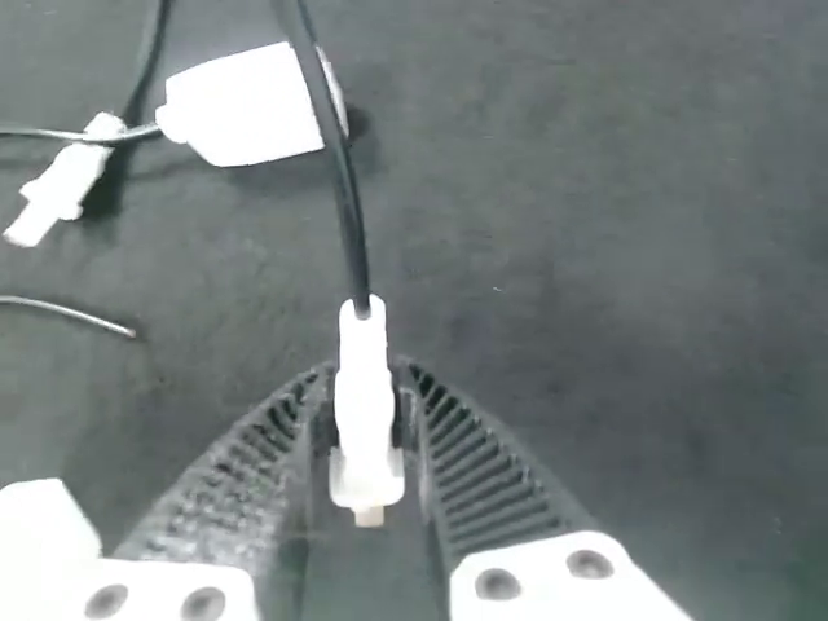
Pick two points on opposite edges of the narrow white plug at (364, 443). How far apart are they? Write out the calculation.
Physical size ≈ 4.7 cm
Edges: (355, 312), (370, 526)
Size in pixels = √((370 - 355)² + (526 - 312)²) = 215 px
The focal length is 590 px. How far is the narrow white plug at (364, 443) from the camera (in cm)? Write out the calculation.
Depth = focal length × physical size / size in pixels = 590 × 4.7 / 215 = 12.9 cm
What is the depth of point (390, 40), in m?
0.211
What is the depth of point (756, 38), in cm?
19.5
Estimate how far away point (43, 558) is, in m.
0.175
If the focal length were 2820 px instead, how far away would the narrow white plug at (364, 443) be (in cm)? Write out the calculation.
Depth = focal length × physical size / size in pixels = 2820 × 4.7 / 215 = 61.6 cm
